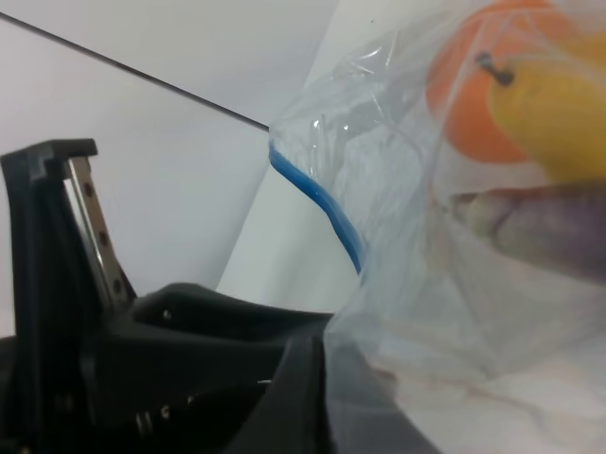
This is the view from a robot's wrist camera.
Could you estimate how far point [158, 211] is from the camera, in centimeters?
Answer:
approximately 75.6 centimeters
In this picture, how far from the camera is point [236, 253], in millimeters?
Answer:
approximately 732 millimeters
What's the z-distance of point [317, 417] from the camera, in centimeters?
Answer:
approximately 8.9 centimeters
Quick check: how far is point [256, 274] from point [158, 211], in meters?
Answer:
approximately 0.197 meters
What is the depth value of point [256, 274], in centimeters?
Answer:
approximately 63.7 centimeters
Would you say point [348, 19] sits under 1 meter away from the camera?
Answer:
yep
